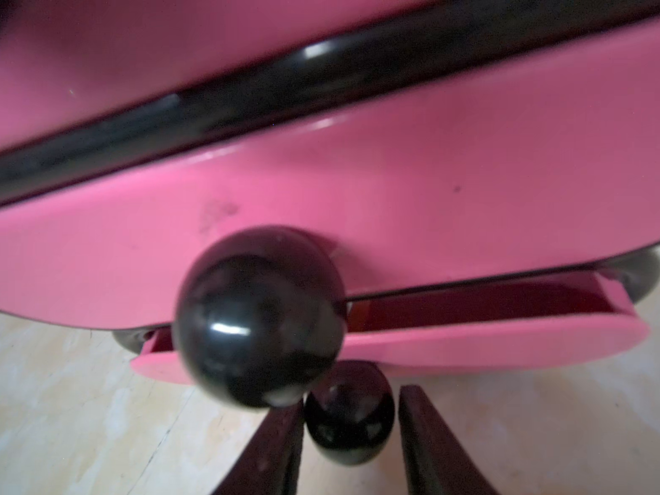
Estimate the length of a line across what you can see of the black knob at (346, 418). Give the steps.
True size ≈ 2.8 cm
Edges: (319, 448), (385, 378)
Apparent size = √((385 - 319)² + (448 - 378)²) = 96 px
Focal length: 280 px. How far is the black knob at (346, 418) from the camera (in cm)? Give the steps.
Distance = focal length · true size / apparent size = 280 · 2.8 / 96 = 8.2 cm
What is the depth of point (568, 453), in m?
0.103
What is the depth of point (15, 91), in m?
0.043
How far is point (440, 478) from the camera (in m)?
0.061
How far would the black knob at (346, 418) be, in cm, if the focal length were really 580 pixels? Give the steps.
Distance = focal length · true size / apparent size = 580 · 2.8 / 96 = 16.9 cm
